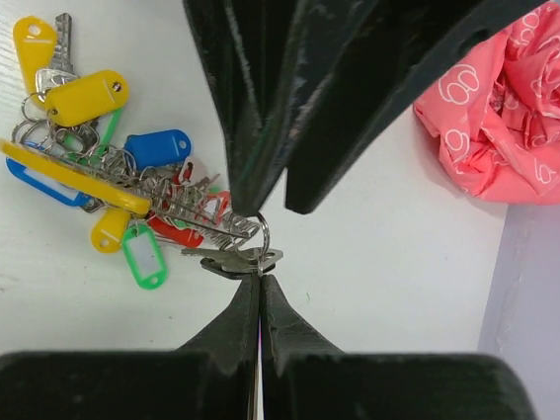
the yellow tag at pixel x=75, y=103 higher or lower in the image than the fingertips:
higher
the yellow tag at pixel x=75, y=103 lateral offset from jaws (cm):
11 to the left
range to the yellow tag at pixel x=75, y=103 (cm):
22
